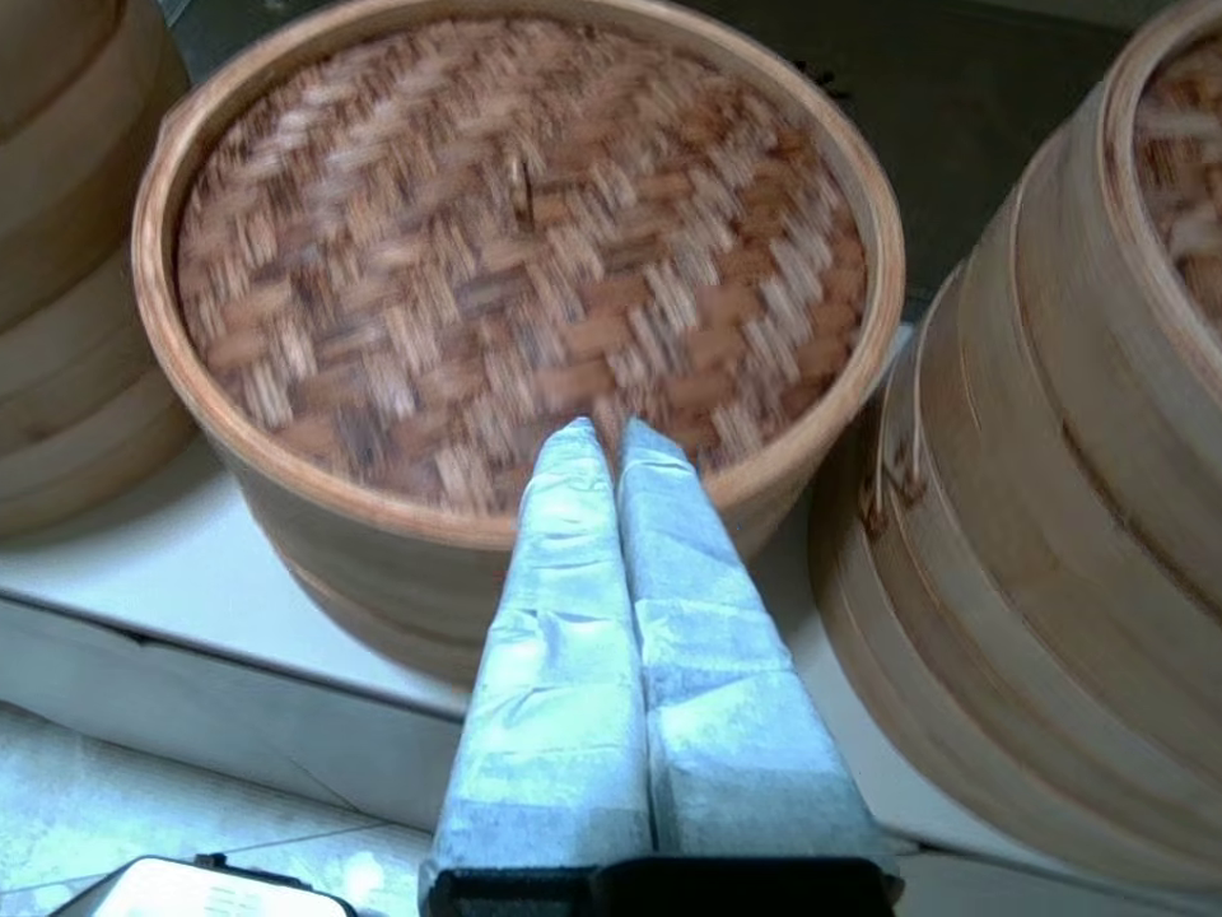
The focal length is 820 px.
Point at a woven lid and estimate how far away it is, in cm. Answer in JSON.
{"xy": [518, 224], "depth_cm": 28.4}
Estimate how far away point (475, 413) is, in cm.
25.8
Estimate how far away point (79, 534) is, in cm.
41.3
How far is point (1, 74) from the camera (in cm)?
25.9
